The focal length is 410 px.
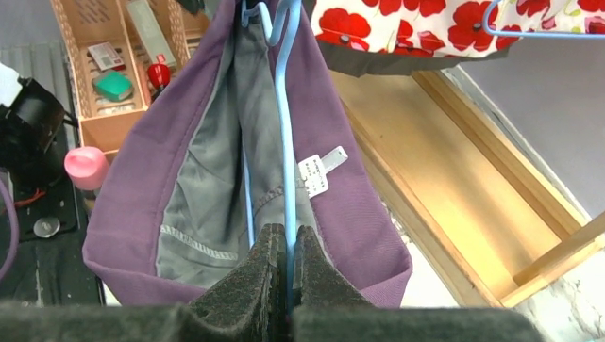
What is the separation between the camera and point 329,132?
24.5 cm

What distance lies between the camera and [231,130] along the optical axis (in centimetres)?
26.0

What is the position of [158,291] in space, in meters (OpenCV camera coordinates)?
(-0.067, 0.056, 0.189)

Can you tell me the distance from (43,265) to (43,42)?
1.418 feet

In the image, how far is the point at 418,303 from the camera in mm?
536

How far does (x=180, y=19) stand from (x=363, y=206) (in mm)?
532

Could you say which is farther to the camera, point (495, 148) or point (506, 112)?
point (506, 112)

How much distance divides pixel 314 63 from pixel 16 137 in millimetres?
390

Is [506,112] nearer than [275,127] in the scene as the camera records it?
No

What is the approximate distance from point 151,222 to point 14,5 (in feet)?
2.081

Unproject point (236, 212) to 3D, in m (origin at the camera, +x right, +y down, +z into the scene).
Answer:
(-0.042, 0.026, 0.259)

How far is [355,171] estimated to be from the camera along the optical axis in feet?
0.774

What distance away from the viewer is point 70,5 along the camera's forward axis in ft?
2.156

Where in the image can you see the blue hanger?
(281, 113)

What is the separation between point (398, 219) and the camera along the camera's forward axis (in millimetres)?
604

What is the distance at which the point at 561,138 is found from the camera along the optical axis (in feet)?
2.281

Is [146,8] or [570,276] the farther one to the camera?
[146,8]

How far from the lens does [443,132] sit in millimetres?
727
